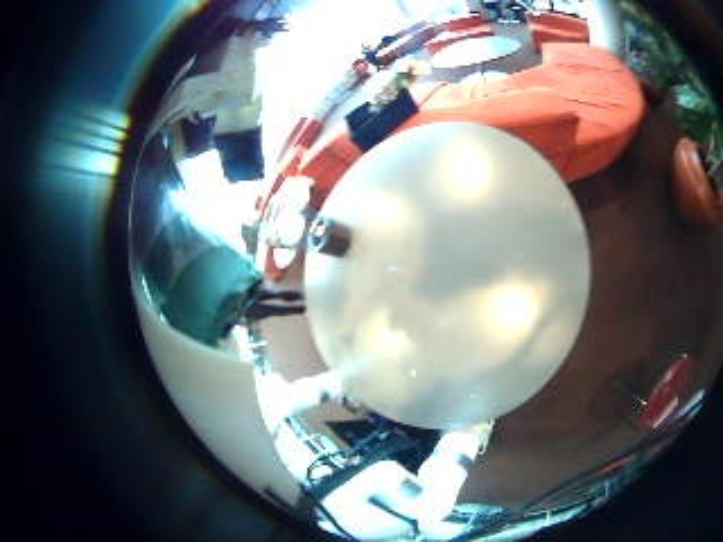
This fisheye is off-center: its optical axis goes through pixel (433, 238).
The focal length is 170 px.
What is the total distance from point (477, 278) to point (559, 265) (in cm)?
15.7

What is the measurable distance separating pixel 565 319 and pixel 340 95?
6.130 meters

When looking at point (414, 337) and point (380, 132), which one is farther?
point (380, 132)

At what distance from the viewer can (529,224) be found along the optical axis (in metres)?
0.304

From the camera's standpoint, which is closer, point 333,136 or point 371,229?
point 371,229

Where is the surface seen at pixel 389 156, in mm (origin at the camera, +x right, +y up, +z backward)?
(-153, 282, -538)

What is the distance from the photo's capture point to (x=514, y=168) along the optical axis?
343mm

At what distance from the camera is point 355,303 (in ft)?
1.442

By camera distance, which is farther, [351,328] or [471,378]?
[351,328]

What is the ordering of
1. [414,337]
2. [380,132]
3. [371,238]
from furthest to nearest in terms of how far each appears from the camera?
1. [380,132]
2. [371,238]
3. [414,337]

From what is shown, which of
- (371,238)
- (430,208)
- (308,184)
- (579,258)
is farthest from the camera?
(308,184)

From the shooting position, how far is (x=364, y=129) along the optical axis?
0.694 meters

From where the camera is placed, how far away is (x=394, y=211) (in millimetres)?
461

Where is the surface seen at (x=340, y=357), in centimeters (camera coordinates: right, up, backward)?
(-29.9, -37.8, -42.2)

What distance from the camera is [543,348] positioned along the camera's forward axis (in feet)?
0.783

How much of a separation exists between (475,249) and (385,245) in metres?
0.240

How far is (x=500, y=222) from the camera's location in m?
0.332

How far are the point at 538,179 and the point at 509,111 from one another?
40.1 centimetres

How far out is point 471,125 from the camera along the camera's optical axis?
16.68 inches

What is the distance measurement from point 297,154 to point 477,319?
112.57 inches

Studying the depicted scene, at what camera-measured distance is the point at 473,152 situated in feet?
1.313

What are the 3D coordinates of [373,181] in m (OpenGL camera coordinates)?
(-0.204, 0.192, -0.536)

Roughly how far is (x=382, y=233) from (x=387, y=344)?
29.1 centimetres
